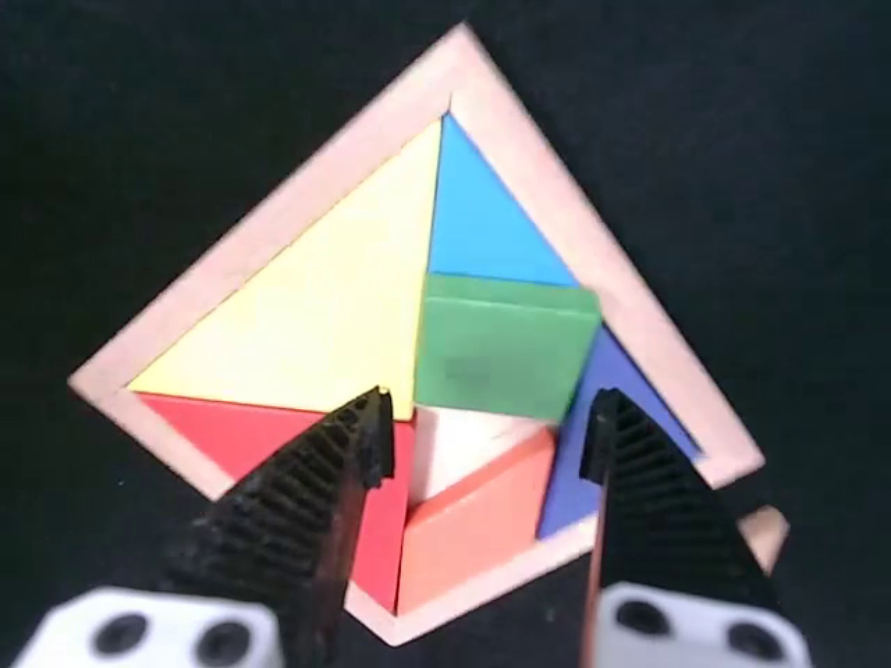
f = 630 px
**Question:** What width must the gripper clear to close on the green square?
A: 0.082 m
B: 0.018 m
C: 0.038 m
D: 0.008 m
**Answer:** C

